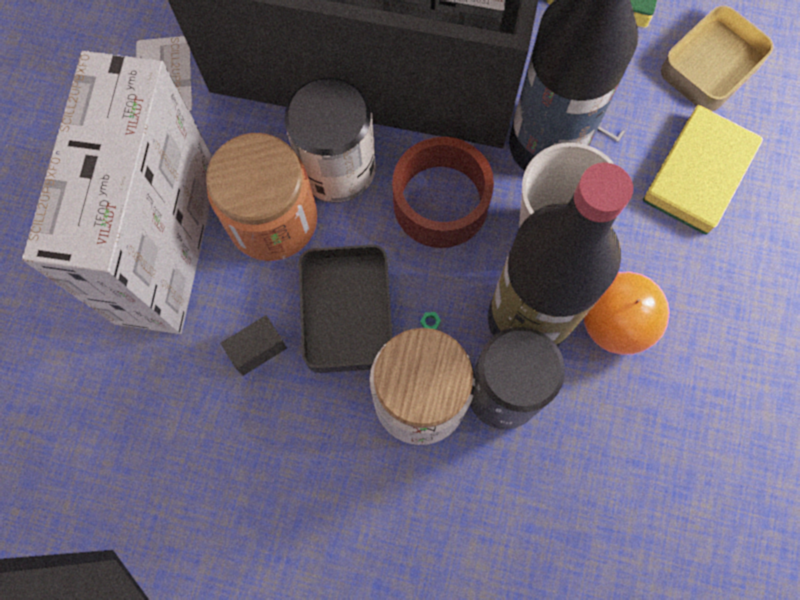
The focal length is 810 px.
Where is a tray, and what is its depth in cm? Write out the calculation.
Location: (716, 58)
Opposite edges: (681, 93), (751, 23)
Apparent size = √((751 - 681)² + (93 - 23)²) = 99 px
Real size ≈ 10.1 cm
Depth = focal length · real size / apparent size = 810 · 10.1 / 99 = 82.6 cm
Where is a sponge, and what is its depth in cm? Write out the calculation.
Location: (702, 170)
Opposite edges: (676, 218), (728, 120)
Apparent size = √((728 - 676)² + (218 - 120)²) = 111 px
Real size ≈ 10.9 cm
Depth = focal length · real size / apparent size = 810 · 10.9 / 111 = 79.5 cm
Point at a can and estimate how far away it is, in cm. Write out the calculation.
Location: (516, 377)
Opposite edges: (484, 348), (543, 407)
Apparent size = √((543 - 484)² + (407 - 348)²) = 83 px
Real size ≈ 6.3 cm
Depth = focal length · real size / apparent size = 810 · 6.3 / 83 = 61.5 cm
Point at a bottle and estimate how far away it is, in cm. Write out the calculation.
Location: (563, 258)
Opposite edges: (516, 235), (617, 274)
Apparent size = √((617 - 516)² + (274 - 235)²) = 108 px
Real size ≈ 7.5 cm
Depth = focal length · real size / apparent size = 810 · 7.5 / 108 = 56.2 cm
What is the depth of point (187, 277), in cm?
74.3
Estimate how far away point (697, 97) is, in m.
0.798
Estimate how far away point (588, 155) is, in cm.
67.9
